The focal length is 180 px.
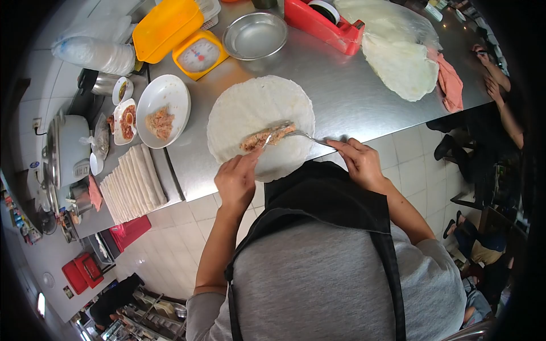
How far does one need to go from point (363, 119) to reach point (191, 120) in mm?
432

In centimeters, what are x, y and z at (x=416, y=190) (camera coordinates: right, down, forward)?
(127.3, 10.8, 109.0)

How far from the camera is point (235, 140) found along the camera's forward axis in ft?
1.338

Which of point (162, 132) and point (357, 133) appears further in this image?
point (162, 132)

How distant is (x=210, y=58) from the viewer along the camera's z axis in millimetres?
344

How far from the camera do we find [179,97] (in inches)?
15.70

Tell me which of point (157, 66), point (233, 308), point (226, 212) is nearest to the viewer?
point (233, 308)

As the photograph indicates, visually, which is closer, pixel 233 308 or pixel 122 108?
pixel 233 308

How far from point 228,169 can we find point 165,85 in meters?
0.334

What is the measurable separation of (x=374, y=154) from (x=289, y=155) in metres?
0.187

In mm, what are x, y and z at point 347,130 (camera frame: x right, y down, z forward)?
(181, -108, 361)

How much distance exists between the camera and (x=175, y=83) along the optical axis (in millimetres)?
384

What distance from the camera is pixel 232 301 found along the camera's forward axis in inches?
6.93

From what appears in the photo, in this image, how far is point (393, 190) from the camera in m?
0.301

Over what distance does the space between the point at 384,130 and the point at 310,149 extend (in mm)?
196

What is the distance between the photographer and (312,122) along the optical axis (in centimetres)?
36.8

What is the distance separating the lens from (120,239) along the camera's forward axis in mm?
1101

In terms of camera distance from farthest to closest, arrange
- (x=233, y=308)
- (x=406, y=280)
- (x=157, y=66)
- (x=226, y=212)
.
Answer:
(x=157, y=66) → (x=226, y=212) → (x=233, y=308) → (x=406, y=280)

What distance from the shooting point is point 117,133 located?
0.431 metres

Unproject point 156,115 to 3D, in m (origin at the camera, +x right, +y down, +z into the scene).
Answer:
(-0.305, -0.170, 0.386)

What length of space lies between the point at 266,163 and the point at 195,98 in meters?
0.259

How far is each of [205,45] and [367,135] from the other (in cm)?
43.1

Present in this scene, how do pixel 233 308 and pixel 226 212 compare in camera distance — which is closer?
pixel 233 308
